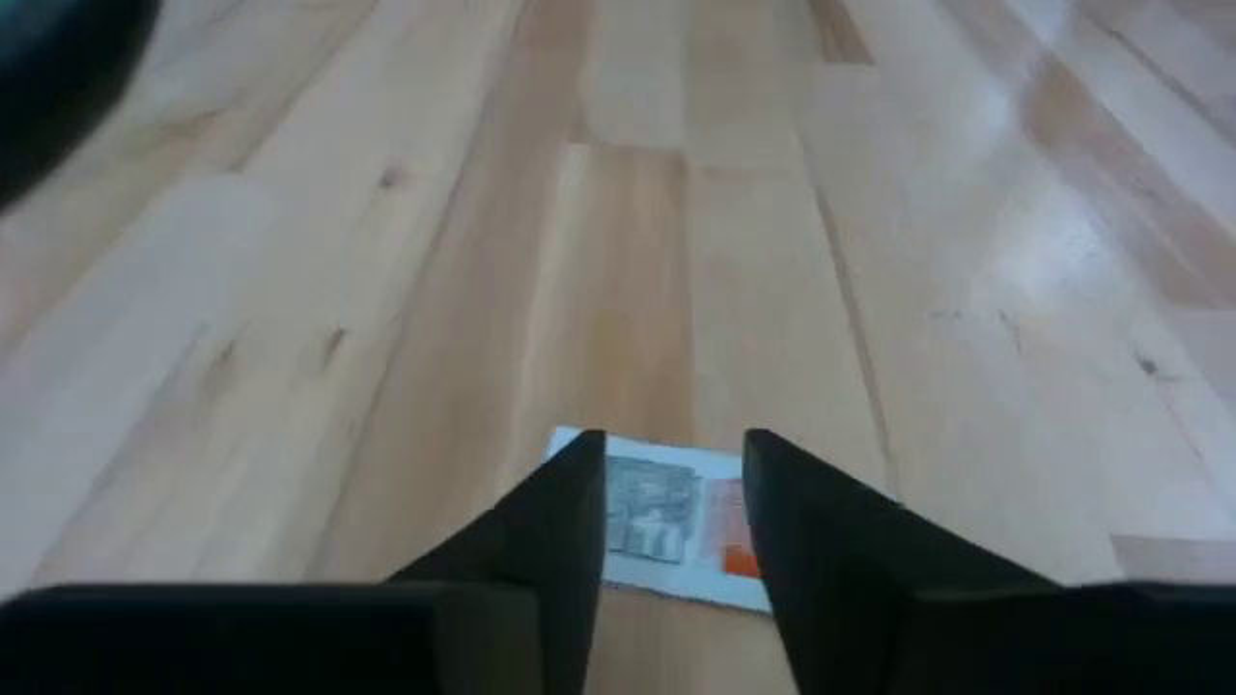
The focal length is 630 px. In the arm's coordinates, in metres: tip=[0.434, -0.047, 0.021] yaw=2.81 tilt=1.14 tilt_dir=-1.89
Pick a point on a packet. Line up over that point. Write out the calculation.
Packet: pixel (665, 520)
Where the gripper would land: (674, 540)
Gap right in the image ≈ -0.002 m
Gap up in the image ≈ 0.005 m
Image right, in the arm's axes = (cos(yaw), sin(yaw)) = (cos(2.81), sin(2.81)) = (-0.946, 0.326)
Image up, in the arm's axes = (-sin(yaw), cos(yaw)) = (-0.326, -0.946)
Move = gap right * image right + gap up * image up = -0.002 * (-0.946, 0.326) + 0.005 * (-0.326, -0.946) = (0.000, -0.005) m
Target = tip + move = (0.434, -0.047) + (0.000, -0.005) = (0.434, -0.052) m
Distance to move = sqrt(0.000^2 + (-0.005)^2) = 0.005 m
Lined up to begin with (within 0.02 m)? 0.005 < 0.02, so yes
